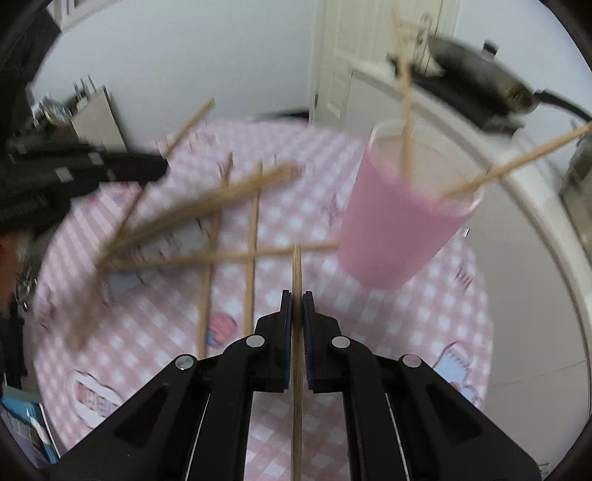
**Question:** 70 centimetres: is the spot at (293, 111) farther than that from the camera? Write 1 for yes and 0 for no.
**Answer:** 1

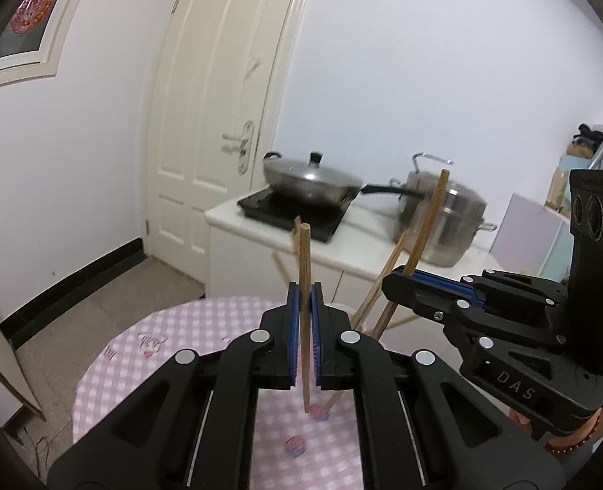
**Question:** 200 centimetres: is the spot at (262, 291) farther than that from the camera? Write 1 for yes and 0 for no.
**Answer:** 0

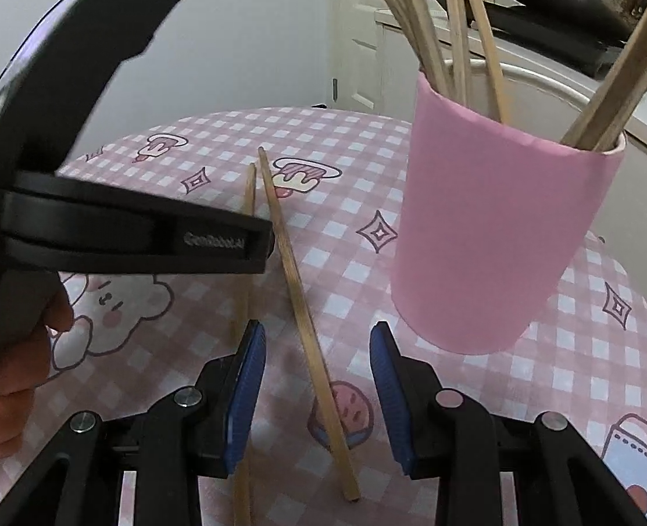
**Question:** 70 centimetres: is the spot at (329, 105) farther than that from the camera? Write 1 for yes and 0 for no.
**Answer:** 1

